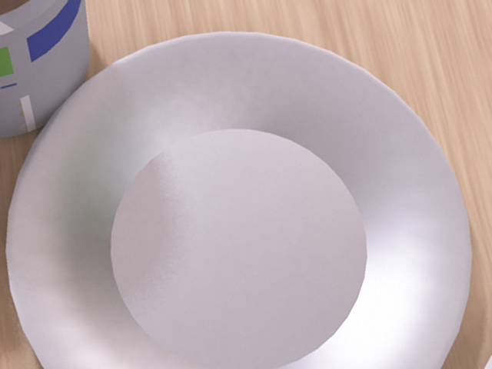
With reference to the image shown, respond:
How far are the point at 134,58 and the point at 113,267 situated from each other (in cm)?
8.9

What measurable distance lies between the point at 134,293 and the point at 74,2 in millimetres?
116

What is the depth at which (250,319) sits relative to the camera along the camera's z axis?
1.434ft

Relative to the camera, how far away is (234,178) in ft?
1.508

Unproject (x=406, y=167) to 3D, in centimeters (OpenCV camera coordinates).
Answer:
(6.7, -0.7, 45.8)

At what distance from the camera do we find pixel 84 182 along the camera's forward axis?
446 millimetres

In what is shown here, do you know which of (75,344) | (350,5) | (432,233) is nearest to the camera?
(75,344)

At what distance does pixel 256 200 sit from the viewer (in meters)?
0.457

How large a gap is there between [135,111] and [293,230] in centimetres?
8.3

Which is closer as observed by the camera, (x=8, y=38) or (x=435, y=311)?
(x=8, y=38)

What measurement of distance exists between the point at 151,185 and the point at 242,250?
4.7cm

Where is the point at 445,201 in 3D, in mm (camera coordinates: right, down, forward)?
(82, 7, 450)

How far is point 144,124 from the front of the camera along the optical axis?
46.0cm

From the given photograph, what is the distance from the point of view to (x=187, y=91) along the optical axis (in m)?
0.465

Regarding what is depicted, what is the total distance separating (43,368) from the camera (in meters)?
0.427

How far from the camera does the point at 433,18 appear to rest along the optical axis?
0.503 m

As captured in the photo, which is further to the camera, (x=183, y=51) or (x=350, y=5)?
(x=350, y=5)

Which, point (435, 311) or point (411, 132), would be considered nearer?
point (435, 311)

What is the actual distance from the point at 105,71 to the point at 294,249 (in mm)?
108

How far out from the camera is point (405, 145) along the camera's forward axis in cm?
46.0

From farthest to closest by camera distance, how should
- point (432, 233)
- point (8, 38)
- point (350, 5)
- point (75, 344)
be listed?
point (350, 5)
point (432, 233)
point (75, 344)
point (8, 38)

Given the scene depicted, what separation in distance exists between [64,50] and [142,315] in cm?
10.8

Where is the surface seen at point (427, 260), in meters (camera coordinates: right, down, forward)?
(0.073, 0.031, 0.443)
